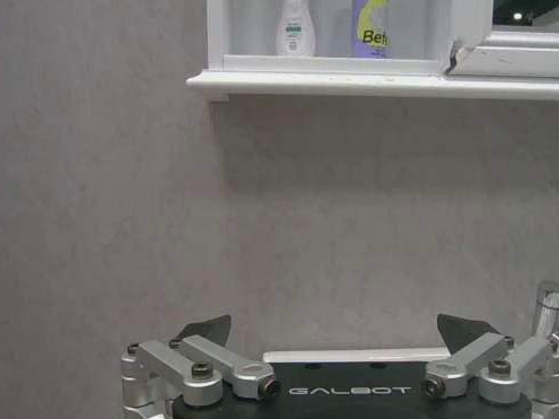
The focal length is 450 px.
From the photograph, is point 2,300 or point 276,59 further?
point 2,300

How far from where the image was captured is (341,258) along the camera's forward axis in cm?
64.3

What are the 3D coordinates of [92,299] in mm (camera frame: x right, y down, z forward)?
(-266, 129, 652)

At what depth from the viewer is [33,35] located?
60.3 centimetres

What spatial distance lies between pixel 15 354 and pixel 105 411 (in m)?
0.153

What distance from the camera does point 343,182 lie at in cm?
62.8

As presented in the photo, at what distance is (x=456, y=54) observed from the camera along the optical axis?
49.7 cm

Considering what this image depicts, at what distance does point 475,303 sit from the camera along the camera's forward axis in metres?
0.653

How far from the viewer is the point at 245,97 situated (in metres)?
0.613

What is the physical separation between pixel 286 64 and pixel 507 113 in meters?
0.332

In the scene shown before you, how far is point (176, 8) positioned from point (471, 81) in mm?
384

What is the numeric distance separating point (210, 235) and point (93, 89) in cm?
24.7

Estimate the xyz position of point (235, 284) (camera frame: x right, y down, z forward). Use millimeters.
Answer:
(-63, 108, 649)

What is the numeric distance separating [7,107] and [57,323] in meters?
0.303

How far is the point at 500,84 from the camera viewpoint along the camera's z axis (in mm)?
497

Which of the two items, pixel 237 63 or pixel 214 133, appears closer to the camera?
pixel 237 63

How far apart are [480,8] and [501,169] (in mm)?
236

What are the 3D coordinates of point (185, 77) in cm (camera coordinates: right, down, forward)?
(-12.4, -17.6, 61.0)

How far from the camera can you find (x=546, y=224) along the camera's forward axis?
635 millimetres

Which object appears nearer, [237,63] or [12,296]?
[237,63]

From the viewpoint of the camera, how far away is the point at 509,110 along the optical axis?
0.612 metres
